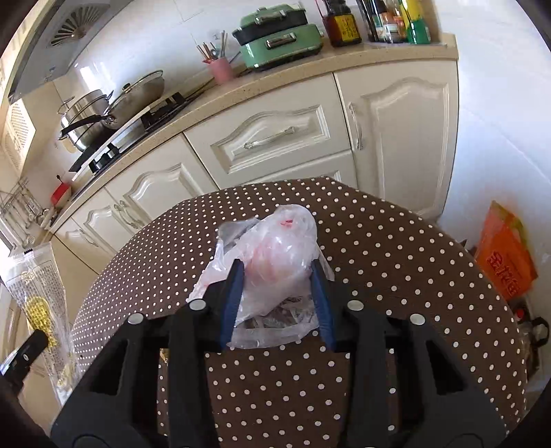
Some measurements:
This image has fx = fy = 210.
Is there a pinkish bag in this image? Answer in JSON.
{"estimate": true}

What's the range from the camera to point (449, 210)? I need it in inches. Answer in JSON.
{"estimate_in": 27.4}

